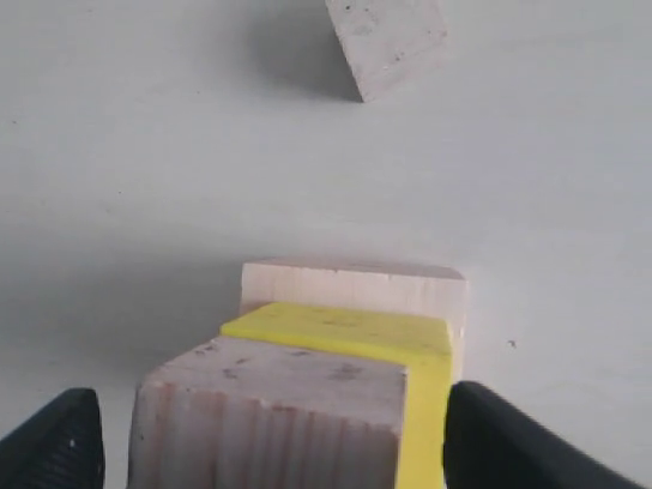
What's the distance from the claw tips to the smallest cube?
0.178 m.
